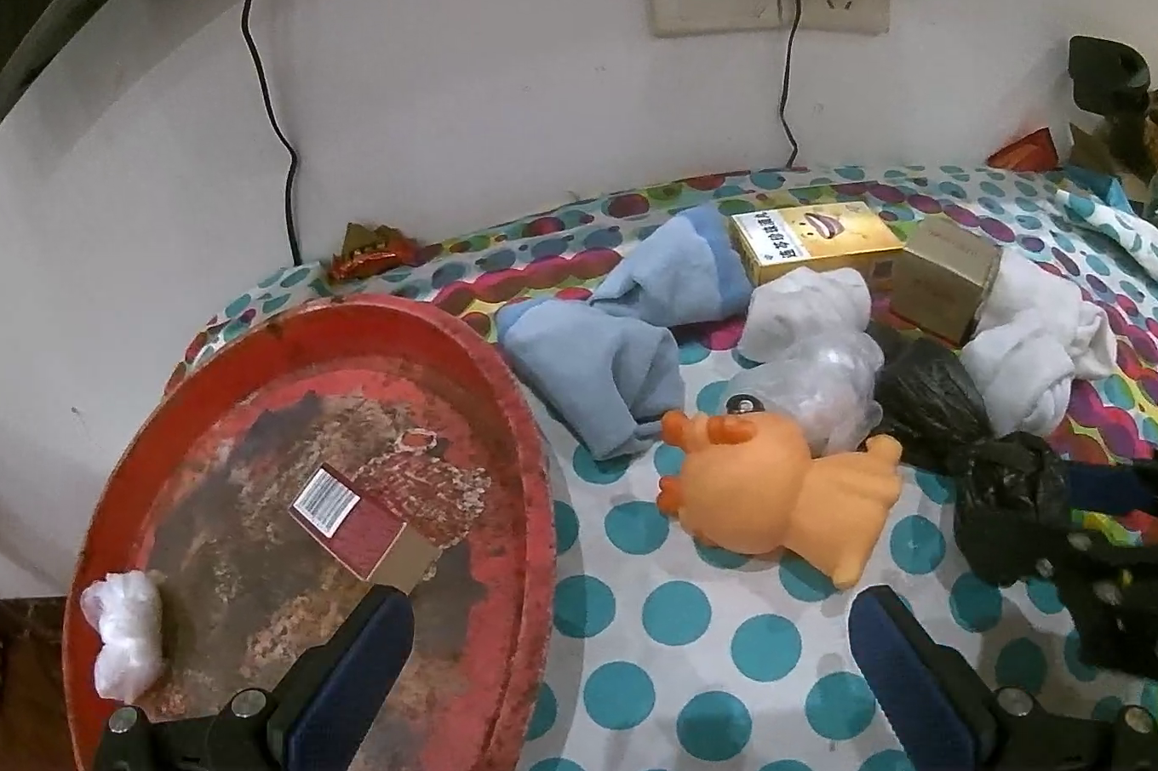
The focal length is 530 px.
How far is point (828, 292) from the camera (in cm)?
21.2
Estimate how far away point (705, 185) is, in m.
0.334
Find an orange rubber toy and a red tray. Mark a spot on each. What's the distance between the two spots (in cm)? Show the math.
Orange rubber toy: at (748, 489), depth ≈ 15.4 cm
Red tray: at (384, 389), depth ≈ 25.9 cm
Offset across the image ≈ 17.2 cm
Depth offset = 25.9 - 15.4 = 10.5 cm
Distance = √(offset across the image² + depth offset²) = √(17.2² + 10.5²) = 20.2 cm
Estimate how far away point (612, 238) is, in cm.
31.4
